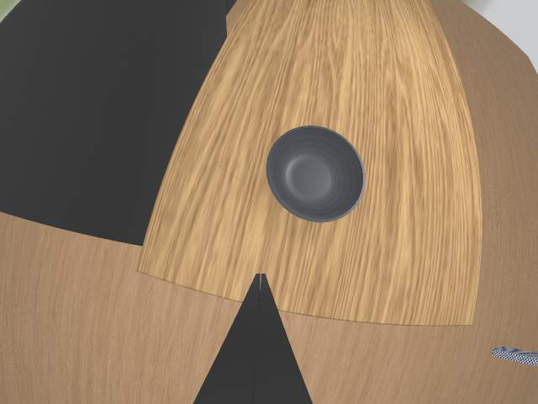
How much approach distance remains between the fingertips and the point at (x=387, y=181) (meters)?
About 0.190 meters.
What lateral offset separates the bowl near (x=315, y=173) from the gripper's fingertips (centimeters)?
Maybe 6.7 centimeters to the right.
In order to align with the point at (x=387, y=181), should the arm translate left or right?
That's right.
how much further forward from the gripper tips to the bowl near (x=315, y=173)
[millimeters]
Estimated 181 millimeters.
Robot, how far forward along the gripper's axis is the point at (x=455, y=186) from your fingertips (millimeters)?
About 199 millimeters.
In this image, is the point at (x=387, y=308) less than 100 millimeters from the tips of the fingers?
no
